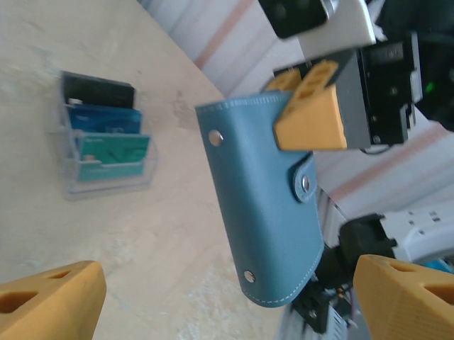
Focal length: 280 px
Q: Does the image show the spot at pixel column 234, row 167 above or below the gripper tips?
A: The spot at pixel column 234, row 167 appears above the gripper tips in the image.
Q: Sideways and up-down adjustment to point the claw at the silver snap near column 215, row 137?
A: To aim the arm at the silver snap near column 215, row 137, jog it 1 centimetre left and 3 centimetres up.
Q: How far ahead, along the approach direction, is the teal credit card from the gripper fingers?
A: Moving straight along its axis, the tool tip reaches the level of the teal credit card after 22 centimetres.
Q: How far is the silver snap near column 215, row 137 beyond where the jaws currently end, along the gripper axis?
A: Along where the gripper points, the separation between its tips and the silver snap near column 215, row 137 is 5 centimetres.
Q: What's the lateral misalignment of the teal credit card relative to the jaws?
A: The left/right gap between the gripper fingers and the teal credit card measures 13 centimetres left.
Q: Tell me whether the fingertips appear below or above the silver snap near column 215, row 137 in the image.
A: In the image, the fingertips are below the silver snap near column 215, row 137.
